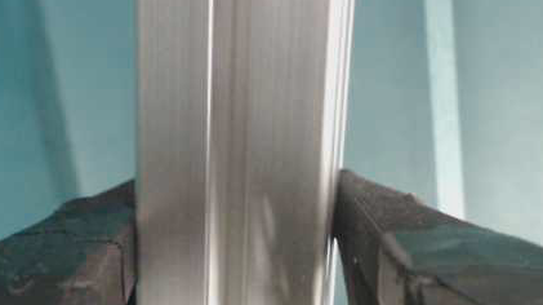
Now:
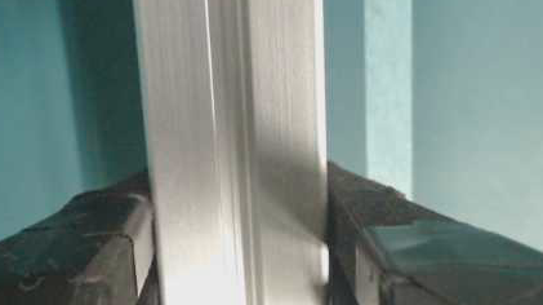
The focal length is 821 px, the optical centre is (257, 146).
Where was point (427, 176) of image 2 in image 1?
[469, 34]
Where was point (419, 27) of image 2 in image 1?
out of view
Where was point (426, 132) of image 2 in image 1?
[467, 9]
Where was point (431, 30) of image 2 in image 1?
out of view
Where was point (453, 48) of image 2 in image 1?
out of view
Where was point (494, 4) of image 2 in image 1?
out of view
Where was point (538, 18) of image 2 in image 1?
out of view
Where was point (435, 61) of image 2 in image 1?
out of view
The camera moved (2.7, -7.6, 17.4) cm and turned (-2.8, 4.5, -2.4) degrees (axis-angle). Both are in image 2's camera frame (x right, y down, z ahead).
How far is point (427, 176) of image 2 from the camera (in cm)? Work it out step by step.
Match in image 1: (469, 34)
Lens distortion: small
Without the rotation = (469, 34) rotated by (2.8, -4.5, 2.4) degrees = (408, 3)
Parallax in y = 3 - 176 = -173 px
Pixels from centre = 3 - 146 = -143 px
Depth = (focal length × move down - pixels from centre × move ahead) / parallax = (821 × (-7.6) - (-143) × 17.4) / (-173) = (-6239.6 - (-2488.2)) / (-173) = -3751.4 / (-173) = 21.7 cm
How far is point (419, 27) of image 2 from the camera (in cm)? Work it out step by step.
Match in image 1: out of view, so can't triangulate
Depth by eye ≈ 20.7 cm
